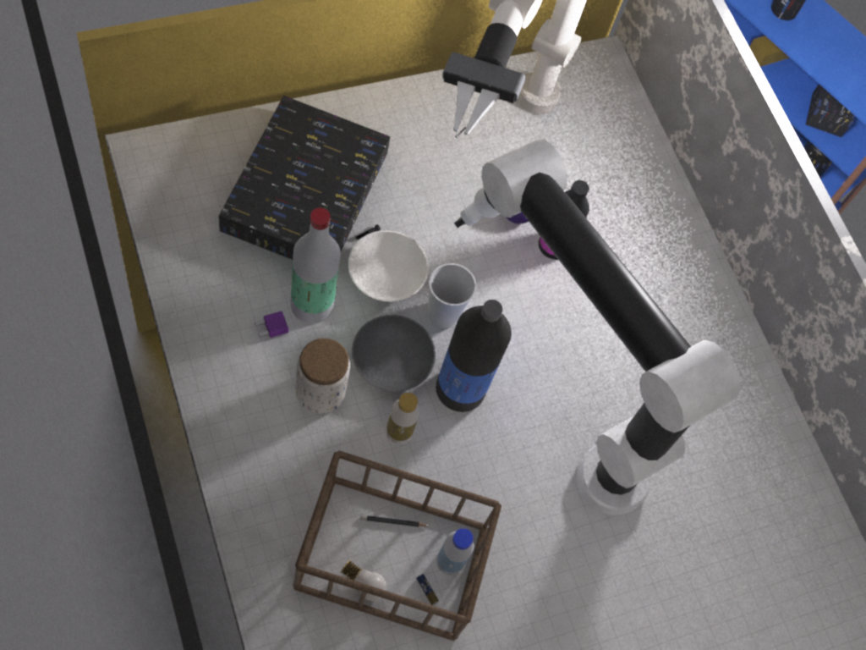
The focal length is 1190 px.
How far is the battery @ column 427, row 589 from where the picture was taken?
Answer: roughly 1.88 m
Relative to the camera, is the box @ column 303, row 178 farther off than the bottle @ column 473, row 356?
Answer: yes
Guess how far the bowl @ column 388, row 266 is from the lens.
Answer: roughly 2.14 m
